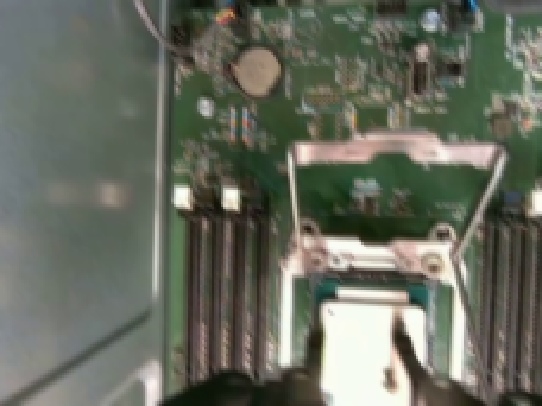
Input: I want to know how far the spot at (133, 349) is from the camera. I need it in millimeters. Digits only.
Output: 157
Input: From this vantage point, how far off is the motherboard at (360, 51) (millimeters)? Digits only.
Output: 164
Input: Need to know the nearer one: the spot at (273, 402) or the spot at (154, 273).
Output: spot at (273, 402)
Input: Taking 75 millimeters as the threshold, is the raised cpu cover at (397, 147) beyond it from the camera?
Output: yes
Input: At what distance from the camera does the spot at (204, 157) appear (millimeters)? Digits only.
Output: 177
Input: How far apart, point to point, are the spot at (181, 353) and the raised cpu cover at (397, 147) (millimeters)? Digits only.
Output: 132
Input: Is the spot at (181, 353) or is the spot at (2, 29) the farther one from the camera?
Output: spot at (181, 353)
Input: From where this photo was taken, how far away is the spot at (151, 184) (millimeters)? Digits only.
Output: 168
